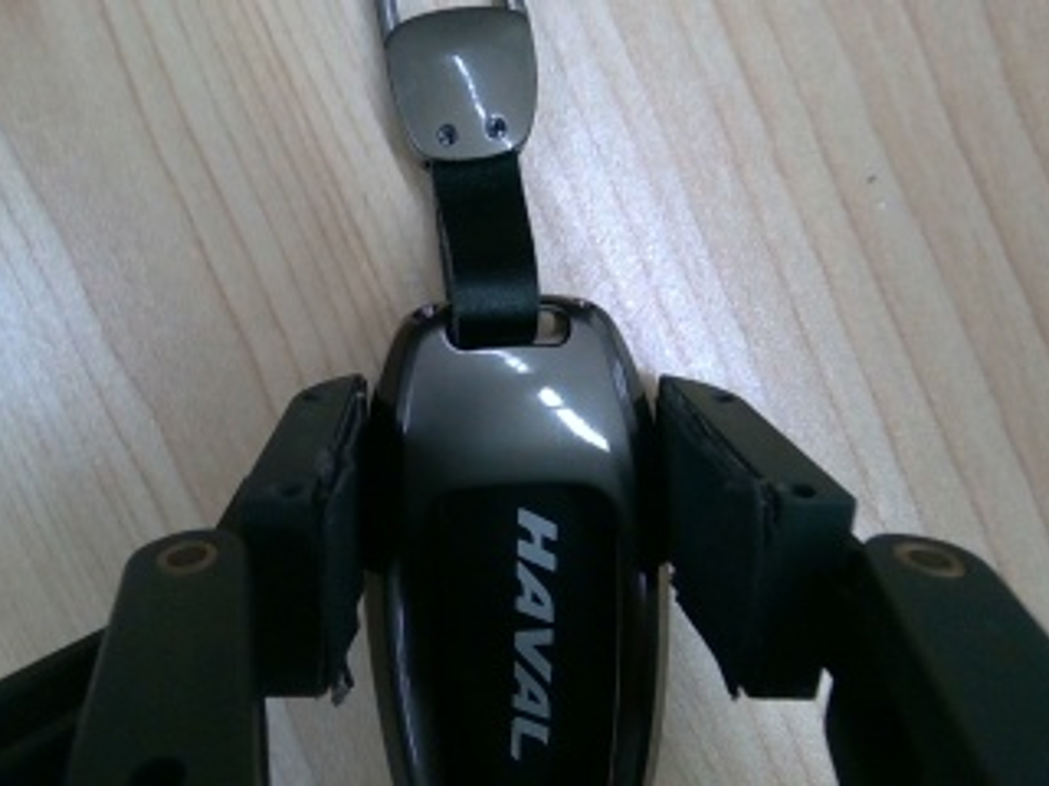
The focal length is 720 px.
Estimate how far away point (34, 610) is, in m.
0.110
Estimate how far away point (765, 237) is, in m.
0.108
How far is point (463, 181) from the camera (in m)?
0.083
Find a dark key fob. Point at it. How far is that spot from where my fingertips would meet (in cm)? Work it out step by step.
Where the fingertips would meet: pixel (507, 434), depth ≈ 11.2 cm
Dark key fob: pixel (513, 548), depth ≈ 8.2 cm
Ahead = object depth - fingertip depth = 8.2 - 11.2 = -3.0 cm
Right of the fingertips ≈ -0.2 cm
Down from the fingertips ≈ 1.2 cm
Distance = √(ahead² + right² + down²) = √((-3.0)² + (-0.2)² + 1.2²) = 3.2 cm
